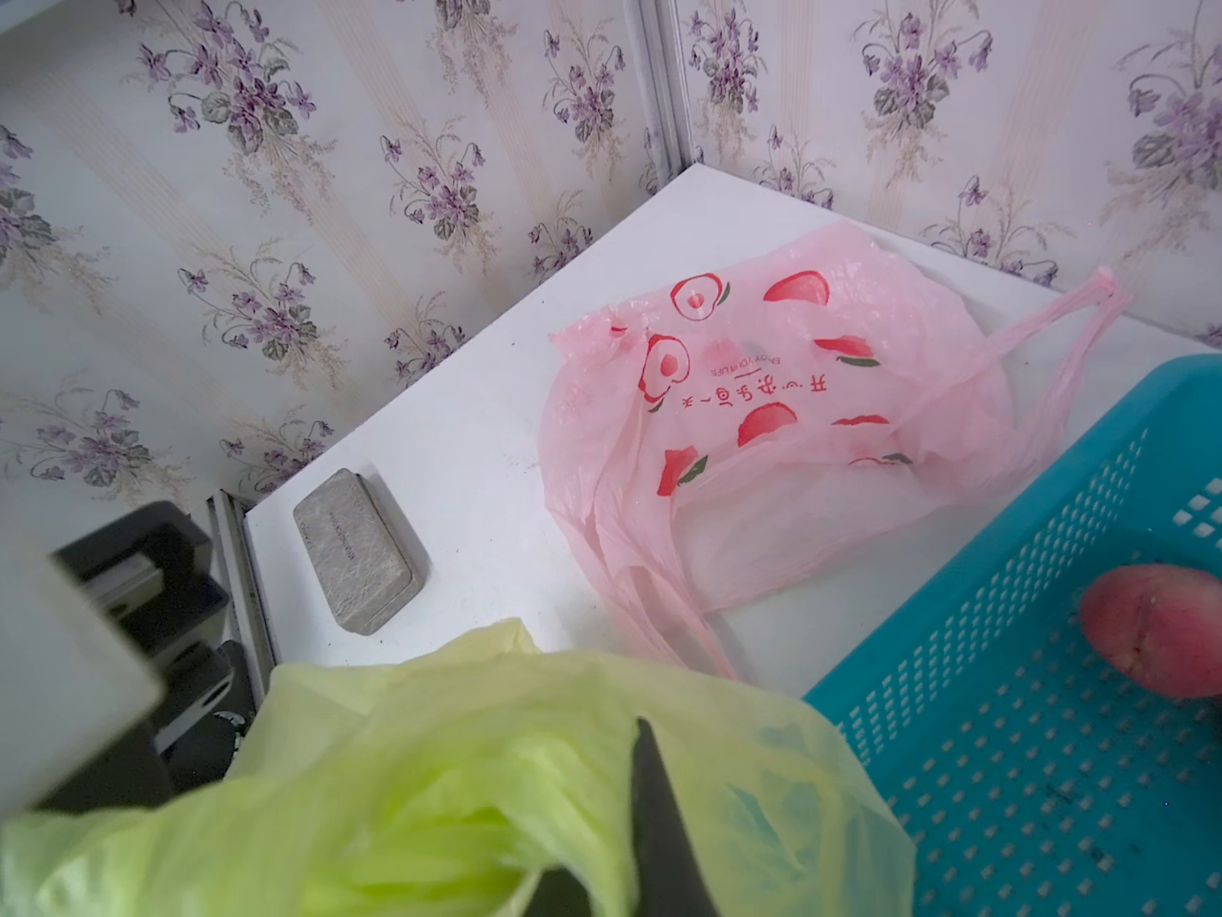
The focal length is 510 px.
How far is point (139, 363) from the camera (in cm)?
50.9
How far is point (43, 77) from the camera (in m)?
0.39
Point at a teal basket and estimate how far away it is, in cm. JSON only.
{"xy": [1068, 791], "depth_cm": 27.1}
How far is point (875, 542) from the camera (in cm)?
36.9
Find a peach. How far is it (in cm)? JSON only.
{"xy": [1175, 628], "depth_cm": 25.4}
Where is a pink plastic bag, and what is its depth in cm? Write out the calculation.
Location: (777, 406)
Edge pixels: (740, 263), (913, 520)
Size in pixels = √((913 − 740)² + (520 − 263)²) = 310 px
Real size ≈ 27.9 cm
Distance from the camera = focal length × real size / size in pixels = 510 × 27.9 / 310 = 45.9 cm
